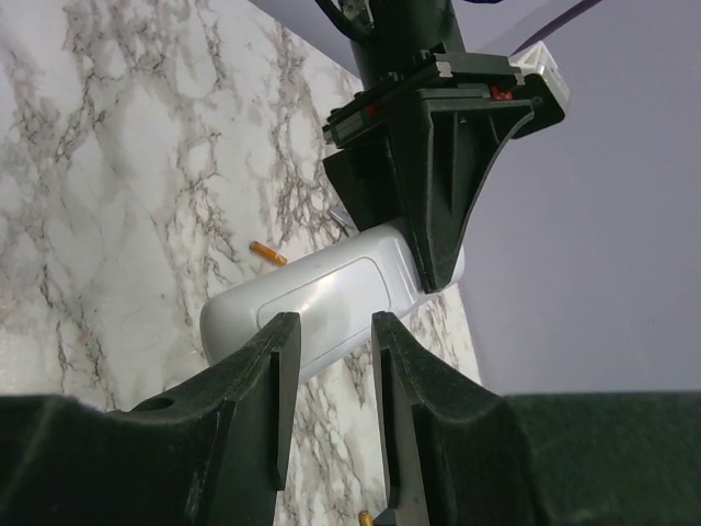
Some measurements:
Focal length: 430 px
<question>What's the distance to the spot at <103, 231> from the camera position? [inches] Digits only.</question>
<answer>13.0</answer>
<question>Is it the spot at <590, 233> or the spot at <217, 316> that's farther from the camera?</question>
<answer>spot at <590, 233></answer>
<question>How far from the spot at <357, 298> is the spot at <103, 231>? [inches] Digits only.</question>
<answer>9.9</answer>
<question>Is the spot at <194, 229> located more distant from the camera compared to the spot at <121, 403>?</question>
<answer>Yep</answer>
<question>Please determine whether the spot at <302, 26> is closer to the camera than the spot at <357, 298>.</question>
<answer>Nope</answer>
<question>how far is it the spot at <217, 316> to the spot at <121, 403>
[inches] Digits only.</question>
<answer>8.1</answer>
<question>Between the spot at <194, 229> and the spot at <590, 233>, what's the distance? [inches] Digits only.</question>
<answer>22.9</answer>
